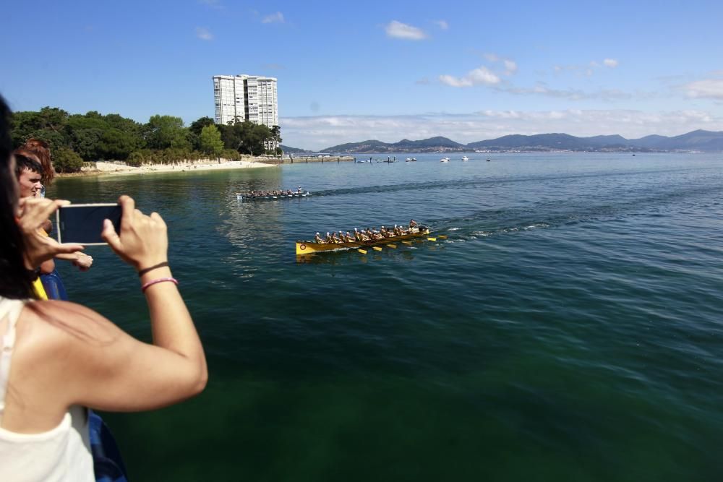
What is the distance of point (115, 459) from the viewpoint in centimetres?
291

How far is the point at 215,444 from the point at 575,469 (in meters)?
8.98

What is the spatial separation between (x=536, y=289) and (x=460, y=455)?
13.5 metres

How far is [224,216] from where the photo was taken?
45469mm

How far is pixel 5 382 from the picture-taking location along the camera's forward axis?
1.59 metres

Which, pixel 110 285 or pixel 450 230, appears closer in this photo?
pixel 110 285

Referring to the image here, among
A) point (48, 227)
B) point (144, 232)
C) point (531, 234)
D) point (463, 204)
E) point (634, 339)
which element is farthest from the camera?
point (463, 204)

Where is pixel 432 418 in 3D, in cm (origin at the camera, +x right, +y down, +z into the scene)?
(201, 499, 1203)

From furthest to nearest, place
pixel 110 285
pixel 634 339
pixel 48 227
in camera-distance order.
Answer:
1. pixel 110 285
2. pixel 634 339
3. pixel 48 227

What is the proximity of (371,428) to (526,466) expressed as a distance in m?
3.99

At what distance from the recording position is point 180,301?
2.29 metres

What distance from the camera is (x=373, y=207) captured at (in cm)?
5422

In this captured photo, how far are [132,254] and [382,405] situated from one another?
11534 mm

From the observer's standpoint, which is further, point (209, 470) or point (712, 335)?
point (712, 335)

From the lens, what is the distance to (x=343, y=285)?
917 inches

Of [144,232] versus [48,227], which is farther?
[48,227]

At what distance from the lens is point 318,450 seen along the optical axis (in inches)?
429

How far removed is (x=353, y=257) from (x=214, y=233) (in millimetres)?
14627

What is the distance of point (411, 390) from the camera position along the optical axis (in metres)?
13.3

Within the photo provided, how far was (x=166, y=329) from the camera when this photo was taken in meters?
2.17

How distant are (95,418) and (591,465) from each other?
11.4m

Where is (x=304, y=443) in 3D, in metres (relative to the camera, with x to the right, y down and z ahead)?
(-1.50, 5.27, 11.11)

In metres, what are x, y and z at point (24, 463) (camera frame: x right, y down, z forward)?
(-1.35, 0.89, 1.71)
